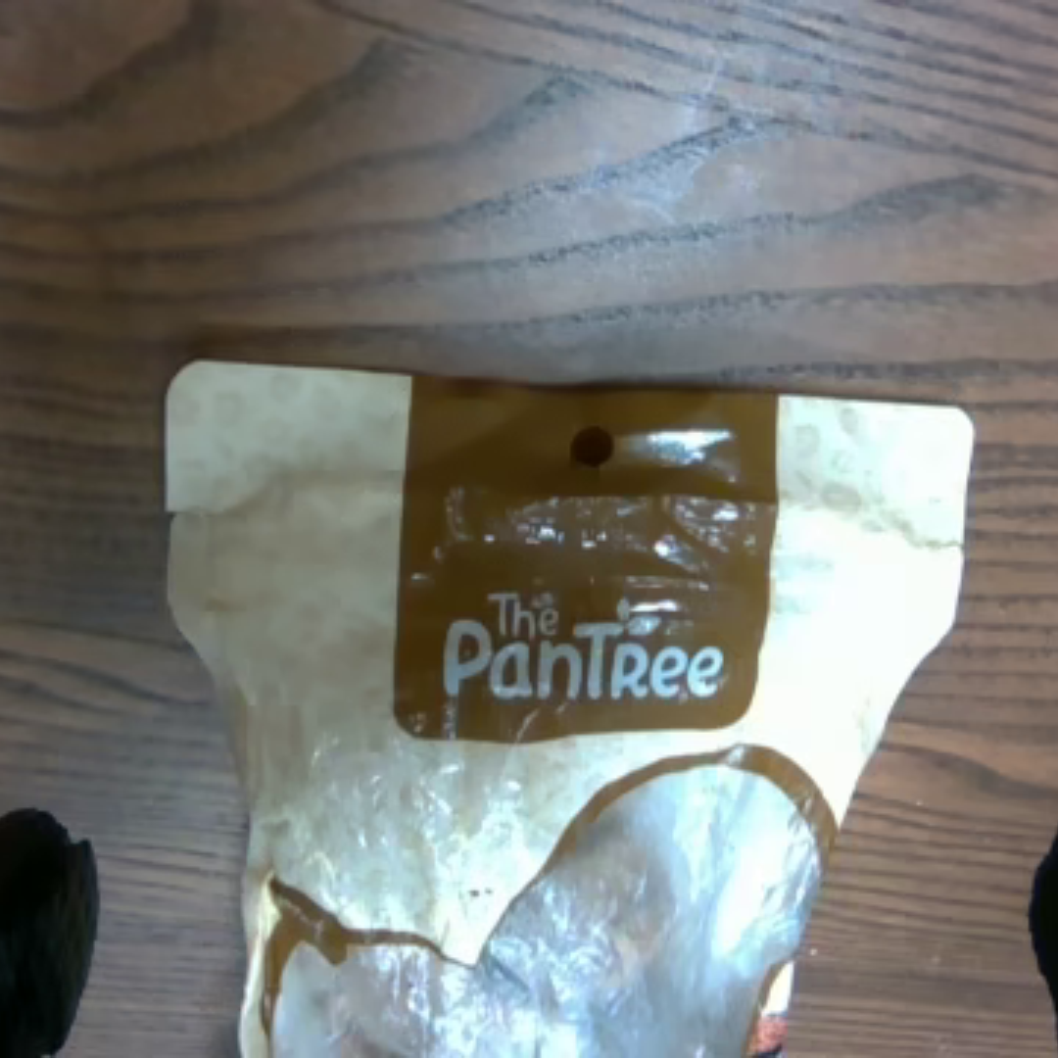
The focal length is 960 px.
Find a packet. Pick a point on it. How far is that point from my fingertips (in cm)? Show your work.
Where the fingertips would meet: pixel (524, 867), depth: about 9.5 cm
Packet: pixel (565, 606), depth: about 17.3 cm
Ahead = object depth - fingertip depth = 17.3 - 9.5 = 7.8 cm
Right of the fingertips: about 0.7 cm
Down from the fingertips: about -2.0 cm
Total distance = sqrt(ahead^2 + right^2 + down^2) = sqrt(7.8^2 + 0.7^2 + (-2.0)^2) = 8.1 cm
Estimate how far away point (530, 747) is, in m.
0.177
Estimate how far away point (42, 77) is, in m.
0.162
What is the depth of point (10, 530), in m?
0.187
